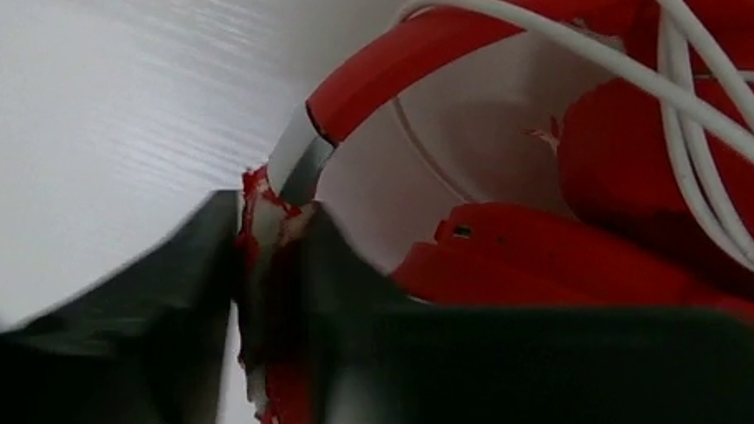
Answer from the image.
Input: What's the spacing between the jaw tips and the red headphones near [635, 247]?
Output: 3.1 inches.
